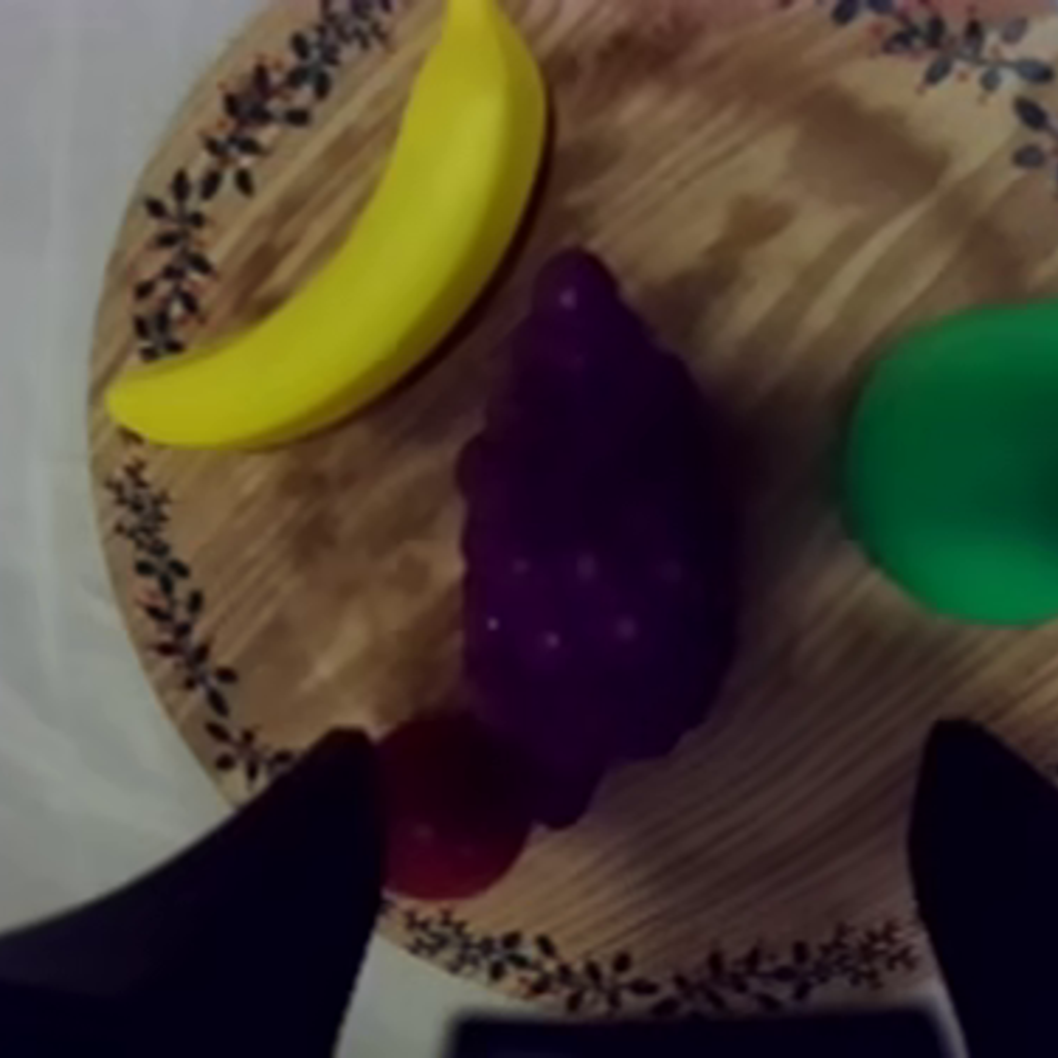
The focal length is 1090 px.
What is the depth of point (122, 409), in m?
0.273
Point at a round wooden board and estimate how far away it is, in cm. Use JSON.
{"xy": [848, 167], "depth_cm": 24.8}
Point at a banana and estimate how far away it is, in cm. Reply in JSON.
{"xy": [263, 386], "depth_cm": 25.6}
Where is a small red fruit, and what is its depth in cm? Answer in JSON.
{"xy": [448, 769], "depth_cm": 27.6}
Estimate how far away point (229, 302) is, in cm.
28.6
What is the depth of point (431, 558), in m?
0.299
